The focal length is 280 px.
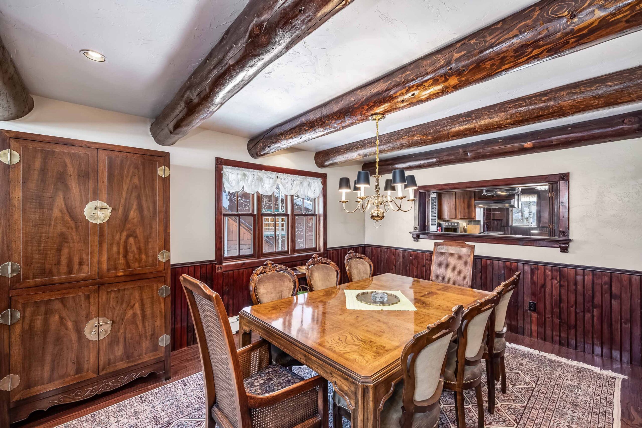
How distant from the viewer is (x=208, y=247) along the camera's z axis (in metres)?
3.44

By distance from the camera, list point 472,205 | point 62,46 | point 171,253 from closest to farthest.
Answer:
point 62,46 < point 171,253 < point 472,205

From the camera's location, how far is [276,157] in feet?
13.5

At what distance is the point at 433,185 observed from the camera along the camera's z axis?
4.43m

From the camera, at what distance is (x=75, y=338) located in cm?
217

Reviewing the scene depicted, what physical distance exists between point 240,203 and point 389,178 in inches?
100

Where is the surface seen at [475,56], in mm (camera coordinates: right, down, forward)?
(873, -888, 1565)

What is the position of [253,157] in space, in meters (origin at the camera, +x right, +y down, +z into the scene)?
(-0.92, -0.78, 3.79)

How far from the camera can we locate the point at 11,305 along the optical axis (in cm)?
195

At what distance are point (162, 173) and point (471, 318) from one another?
2715mm

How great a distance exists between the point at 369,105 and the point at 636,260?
3308mm

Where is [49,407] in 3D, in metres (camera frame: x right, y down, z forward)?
(-2.07, 1.47, 2.11)

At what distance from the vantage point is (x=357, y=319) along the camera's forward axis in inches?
78.1

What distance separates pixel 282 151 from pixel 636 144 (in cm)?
407

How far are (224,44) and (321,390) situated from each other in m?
2.01

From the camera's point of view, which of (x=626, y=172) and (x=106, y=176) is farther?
(x=626, y=172)

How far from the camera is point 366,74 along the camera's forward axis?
2031mm

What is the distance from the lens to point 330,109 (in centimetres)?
247

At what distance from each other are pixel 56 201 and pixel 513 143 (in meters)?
4.62

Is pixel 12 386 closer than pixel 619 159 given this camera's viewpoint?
Yes

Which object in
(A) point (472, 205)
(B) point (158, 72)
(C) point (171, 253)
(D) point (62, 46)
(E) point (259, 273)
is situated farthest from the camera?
(A) point (472, 205)

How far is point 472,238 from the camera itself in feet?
13.2
